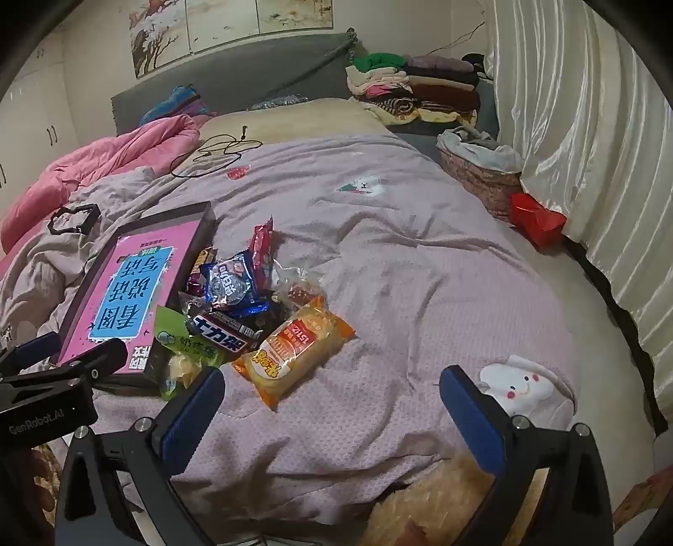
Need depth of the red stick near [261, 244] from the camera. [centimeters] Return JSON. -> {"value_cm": 28.5}
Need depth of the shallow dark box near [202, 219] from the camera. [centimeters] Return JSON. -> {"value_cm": 34.2}
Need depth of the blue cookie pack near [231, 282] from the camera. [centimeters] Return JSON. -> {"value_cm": 23.6}
